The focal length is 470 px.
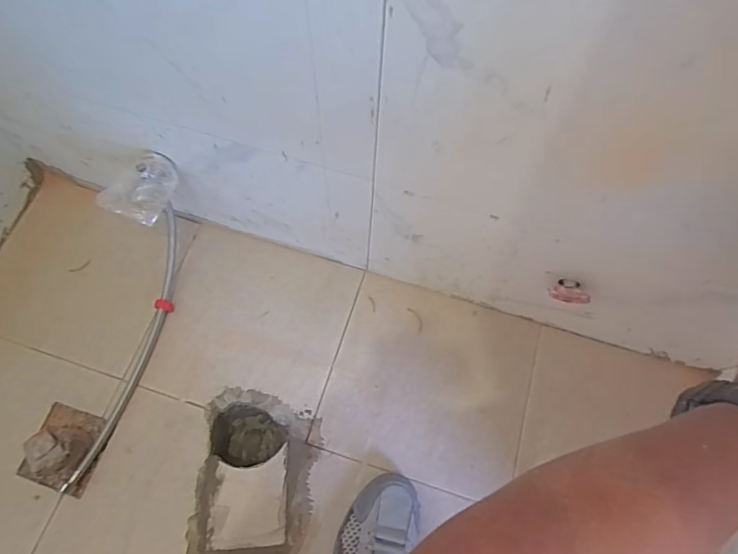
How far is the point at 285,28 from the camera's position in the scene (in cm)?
37.8

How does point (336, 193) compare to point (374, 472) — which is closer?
point (336, 193)

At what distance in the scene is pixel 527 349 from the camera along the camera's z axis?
74.7 centimetres

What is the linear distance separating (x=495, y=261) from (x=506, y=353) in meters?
0.20

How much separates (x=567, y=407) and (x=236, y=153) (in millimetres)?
604

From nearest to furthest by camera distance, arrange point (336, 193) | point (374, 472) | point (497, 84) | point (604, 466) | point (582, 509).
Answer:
point (582, 509) < point (604, 466) < point (497, 84) < point (336, 193) < point (374, 472)

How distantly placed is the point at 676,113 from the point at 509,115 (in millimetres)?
118

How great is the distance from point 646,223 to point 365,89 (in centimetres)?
29.4

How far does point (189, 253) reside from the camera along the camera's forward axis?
2.571ft

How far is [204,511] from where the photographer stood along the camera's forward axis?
0.66 metres

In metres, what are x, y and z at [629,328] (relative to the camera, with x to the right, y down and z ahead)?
(0.373, 0.074, 0.677)

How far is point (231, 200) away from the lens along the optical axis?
2.310 feet

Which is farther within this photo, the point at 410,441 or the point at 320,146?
the point at 410,441

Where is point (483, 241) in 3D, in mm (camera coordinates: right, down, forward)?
(141, -44, 582)

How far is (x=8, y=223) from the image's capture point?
0.80 m

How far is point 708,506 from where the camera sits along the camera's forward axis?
9.49 inches

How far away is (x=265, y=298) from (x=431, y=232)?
314 mm

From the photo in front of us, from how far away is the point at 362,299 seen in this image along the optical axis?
77.0 centimetres

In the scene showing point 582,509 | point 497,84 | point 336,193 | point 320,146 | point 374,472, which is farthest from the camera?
point 374,472

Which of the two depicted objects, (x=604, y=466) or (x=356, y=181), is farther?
(x=356, y=181)

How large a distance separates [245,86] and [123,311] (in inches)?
20.67

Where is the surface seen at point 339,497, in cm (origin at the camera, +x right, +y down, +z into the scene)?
(-4.2, 31.2, 66.9)

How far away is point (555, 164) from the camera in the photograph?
16.53 inches
